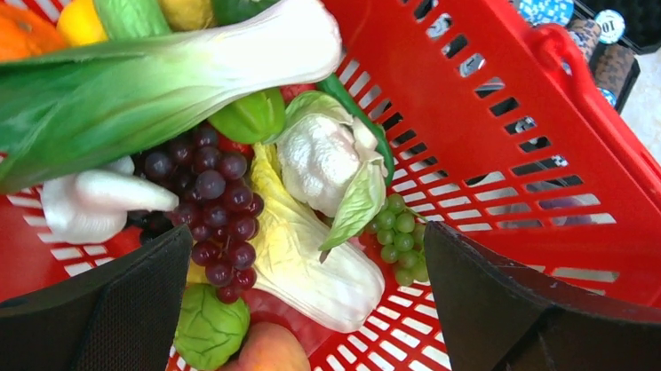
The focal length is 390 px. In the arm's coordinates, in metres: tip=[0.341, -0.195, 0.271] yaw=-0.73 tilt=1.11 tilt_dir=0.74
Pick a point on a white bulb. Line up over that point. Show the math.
White bulb: at (318, 150)
Where the gripper would land: (268, 251)
Gap right in the image ≈ 0.032 m
Gap up in the image ≈ 0.075 m
Image right, in the arm's axes = (cos(yaw), sin(yaw)) = (cos(-0.73), sin(-0.73)) = (0.745, -0.667)
Image up, in the arm's axes = (-sin(yaw), cos(yaw)) = (0.667, 0.745)
Move = gap right * image right + gap up * image up = 0.032 * (0.745, -0.667) + 0.075 * (0.667, 0.745) = (0.074, 0.035) m
Target = tip + move = (0.341, -0.195) + (0.074, 0.035) = (0.415, -0.160) m
Length of the move = sqrt(0.074^2 + 0.035^2) = 0.082 m
Lined up already (within 0.02 m)? 0.082 >= 0.02, so no
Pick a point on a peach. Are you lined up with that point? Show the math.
Peach: at (269, 363)
Where the gripper would land: (268, 251)
Gap right in the image ≈ 0.005 m
Gap up in the image ≈ -0.087 m
Image right, in the arm's axes = (cos(yaw), sin(yaw)) = (cos(-0.73), sin(-0.73)) = (0.745, -0.667)
Image up, in the arm's axes = (-sin(yaw), cos(yaw)) = (0.667, 0.745)
Move = gap right * image right + gap up * image up = 0.005 * (0.745, -0.667) + (-0.087) * (0.667, 0.745) = (-0.054, -0.068) m
Target = tip + move = (0.341, -0.195) + (-0.054, -0.068) = (0.287, -0.263) m
Length of the move = sqrt((-0.054)^2 + (-0.068)^2) = 0.087 m
Lined up (within 0.02 m)? 0.087 >= 0.02, so no
